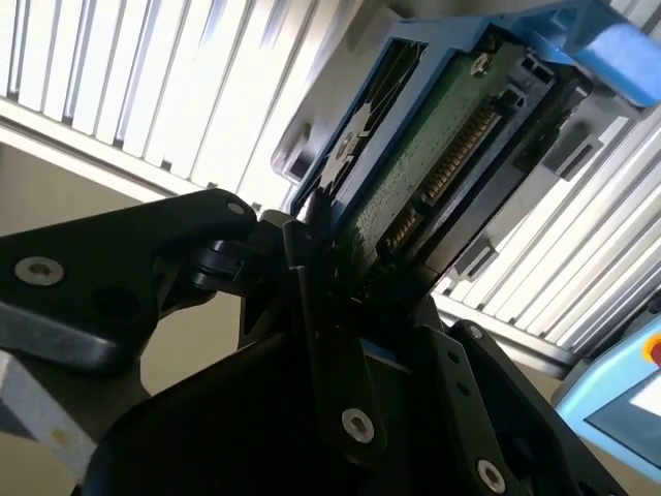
Quick one: depth of the spot at pixel (440, 358)? around 89 millimetres
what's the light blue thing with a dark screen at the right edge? It looks like a handheld control panel, possibly a robot teach pendant.
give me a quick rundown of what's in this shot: A black robot gripper is in front of a blue holder containing a green circuit board and connector, with ribbed metal panels behind it and a light blue control panel at the right edge.
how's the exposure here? It's high contrast, with the metal panels very bright and the black gripper mostly in deep shadow.
Which is further off, the spot at pixel (557, 350) or the spot at pixel (270, 166)? the spot at pixel (557, 350)
Which is the far one, the spot at pixel (563, 273) or the spot at (413, 155)? the spot at pixel (563, 273)
Is the gap between the camera and the spot at pixel (529, 286) smaller than 200 millimetres? (yes/no) no
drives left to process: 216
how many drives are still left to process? There are 216 drives left to process.
